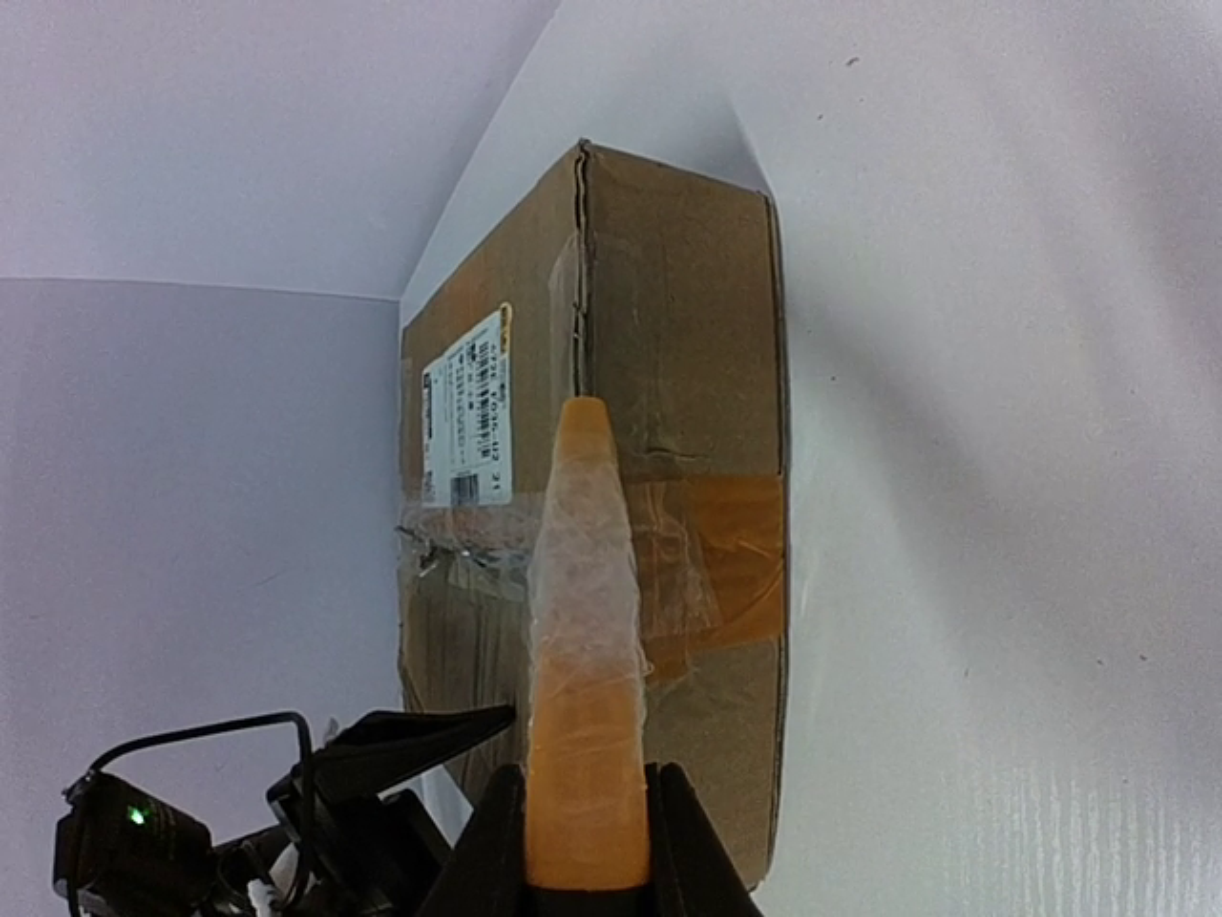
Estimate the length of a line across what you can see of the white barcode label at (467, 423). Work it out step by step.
Actual size: about 7.0 cm
Endpoints: (467, 335), (467, 505)
Size in the image = 505 - 335 = 170 px
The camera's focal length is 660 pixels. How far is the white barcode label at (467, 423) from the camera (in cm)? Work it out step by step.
Distance from the camera = focal length * actual size / size in the image = 660 * 7.0 / 170 = 27.2 cm
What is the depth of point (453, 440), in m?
0.28
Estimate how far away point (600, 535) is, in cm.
10.9
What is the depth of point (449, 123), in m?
0.53
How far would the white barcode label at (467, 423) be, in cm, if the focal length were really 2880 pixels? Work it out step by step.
Distance from the camera = focal length * actual size / size in the image = 2880 * 7.0 / 170 = 118.6 cm
